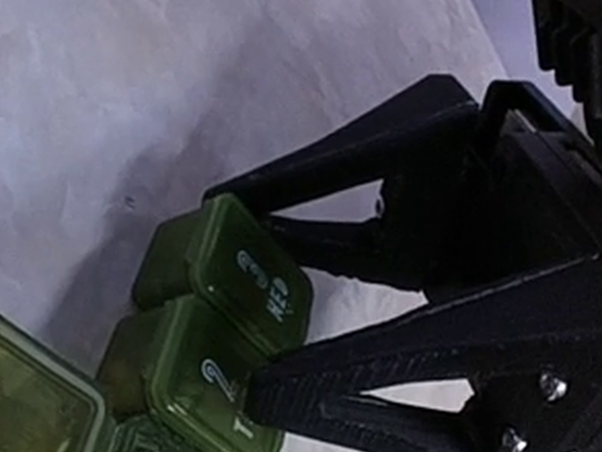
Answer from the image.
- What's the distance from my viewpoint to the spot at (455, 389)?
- 30.2 cm
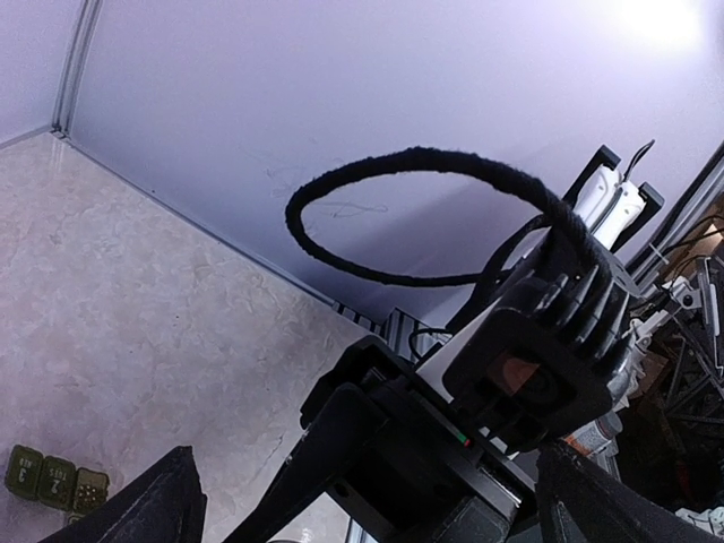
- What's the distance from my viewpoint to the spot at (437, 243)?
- 61.5 cm
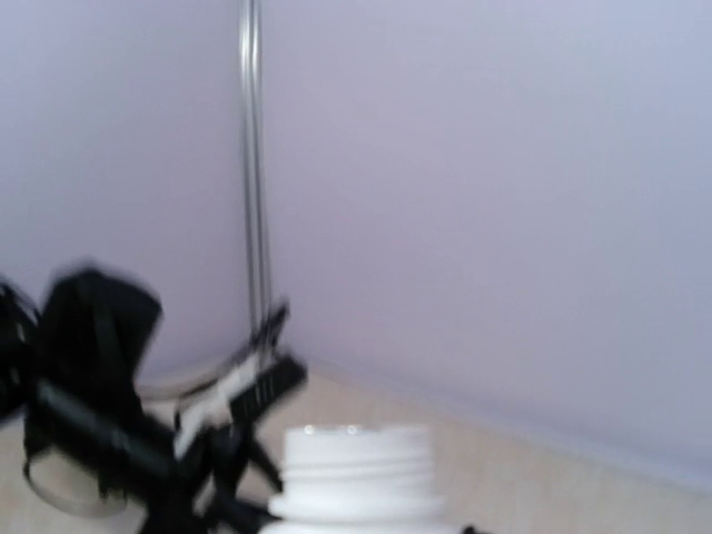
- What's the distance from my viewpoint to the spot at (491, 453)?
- 65.5 cm
